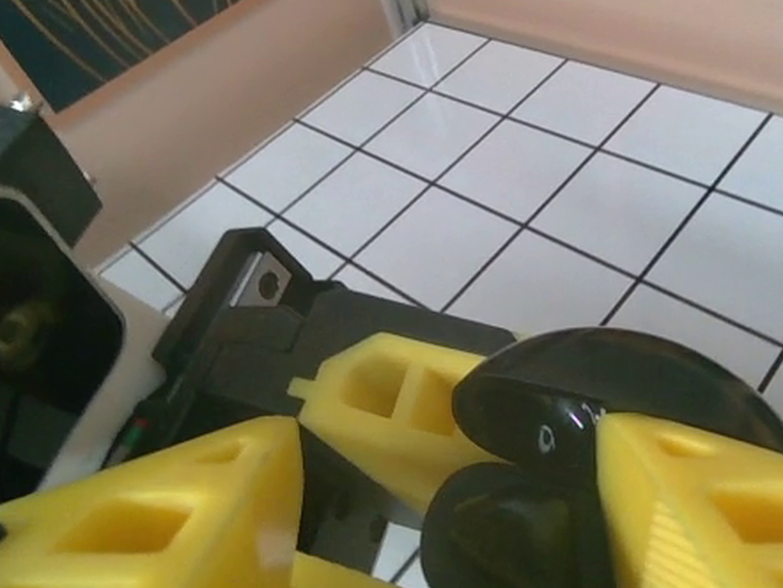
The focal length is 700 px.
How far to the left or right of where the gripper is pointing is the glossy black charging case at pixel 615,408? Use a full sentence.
To be in line with the glossy black charging case at pixel 615,408, the fingertips should slide 2.0 cm to the right.
